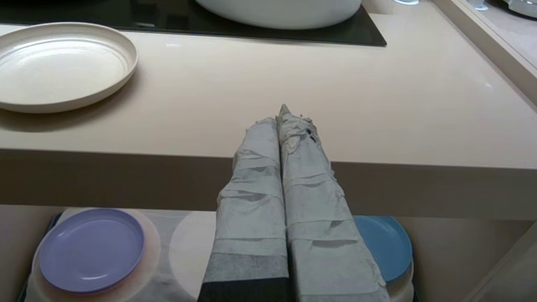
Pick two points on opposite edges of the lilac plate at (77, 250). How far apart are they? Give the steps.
Physical size ≈ 19.2 cm
Endpoints: (40, 250), (143, 250)
Size in pixels = 143 − 40 = 103 px
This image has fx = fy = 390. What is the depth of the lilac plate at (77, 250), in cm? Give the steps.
Distance = focal length × physical size / size in pixels = 390 × 19.2 / 103 = 72.7 cm
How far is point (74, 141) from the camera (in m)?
0.391
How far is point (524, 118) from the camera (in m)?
0.483
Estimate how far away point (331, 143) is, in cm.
41.8
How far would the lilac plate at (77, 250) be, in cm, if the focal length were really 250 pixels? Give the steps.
Distance = focal length × physical size / size in pixels = 250 × 19.2 / 103 = 46.6 cm
